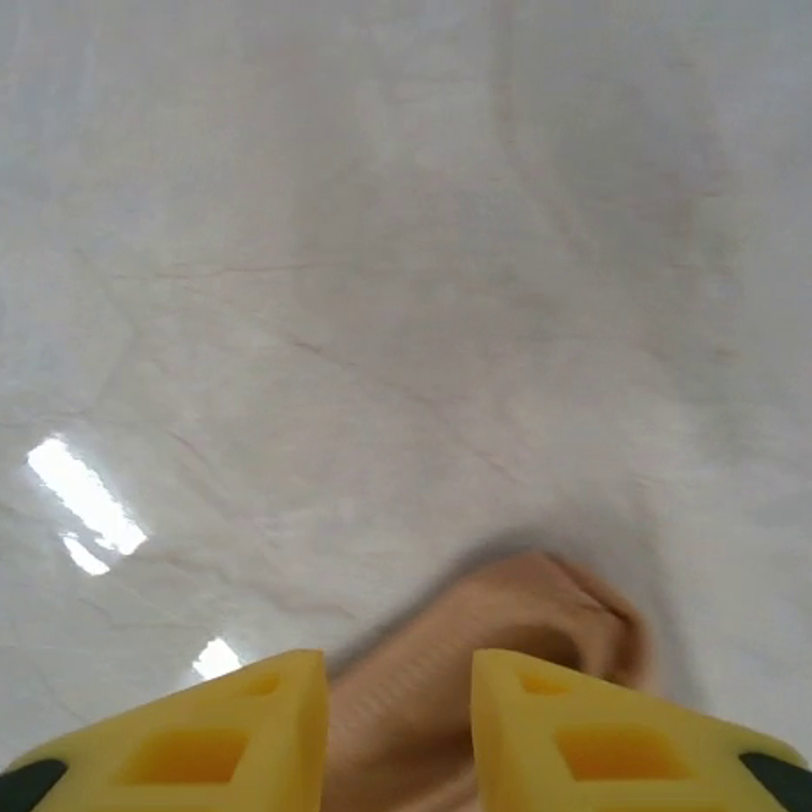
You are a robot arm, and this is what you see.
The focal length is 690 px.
Which way to the cloth seen at 545,599 from the tool tip, left or right? Reply in plain English.
Answer: To line up with the cloth seen at 545,599, the gripper must shift right.
